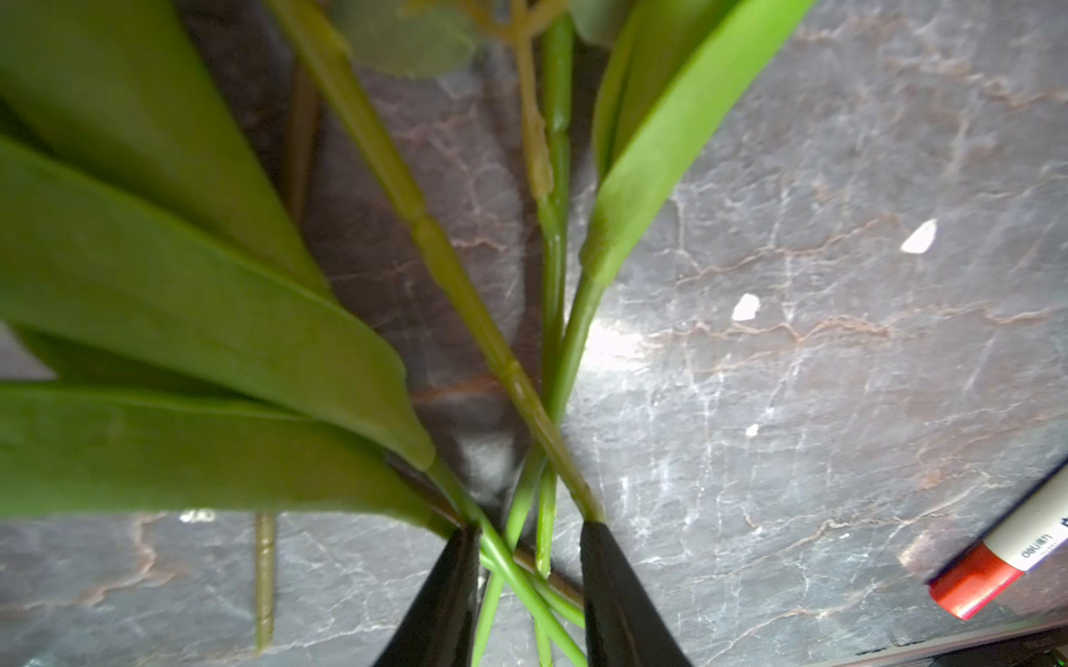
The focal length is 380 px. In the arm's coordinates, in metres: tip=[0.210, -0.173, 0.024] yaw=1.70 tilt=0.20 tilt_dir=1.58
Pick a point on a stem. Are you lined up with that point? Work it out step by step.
Stem: at (317, 43)
Where the gripper would land: (522, 504)
Offset right in the picture: about -0.030 m
Offset up in the picture: about 0.098 m
Picture right, in the arm's axes = (cos(yaw), sin(yaw)) = (cos(1.70), sin(1.70)) = (-0.129, 0.992)
Picture up, in the arm's axes = (-sin(yaw), cos(yaw)) = (-0.992, -0.129)
Move = offset right * picture right + offset up * picture up = -0.030 * (-0.129, 0.992) + 0.098 * (-0.992, -0.129) = (-0.093, -0.042) m
Goal = tip + move = (0.210, -0.173) + (-0.093, -0.042) = (0.117, -0.215) m
Length of the move = sqrt((-0.093)^2 + (-0.042)^2) = 0.102 m
Lined up (within 0.02 m)? 0.102 >= 0.02, so no
